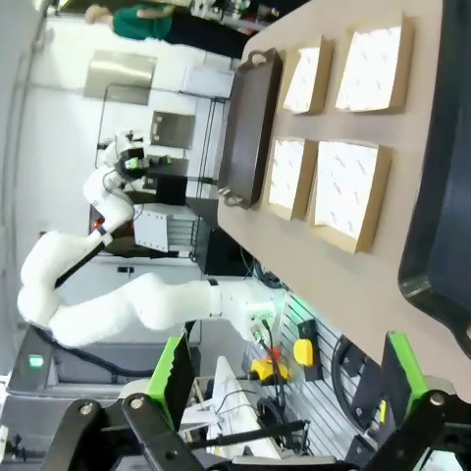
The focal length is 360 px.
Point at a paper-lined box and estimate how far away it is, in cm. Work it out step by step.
Pixel: (293, 156)
Opposite edges: (283, 217), (296, 140)
Apparent span = √((296 − 283)² + (217 − 140)²) = 78 px
Real span ≈ 14.5 cm
Depth = focal length × real span ÷ apparent span = 360 × 14.5 ÷ 78 = 66.9 cm
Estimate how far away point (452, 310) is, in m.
0.327
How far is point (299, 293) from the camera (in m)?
0.631
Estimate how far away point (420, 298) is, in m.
0.357
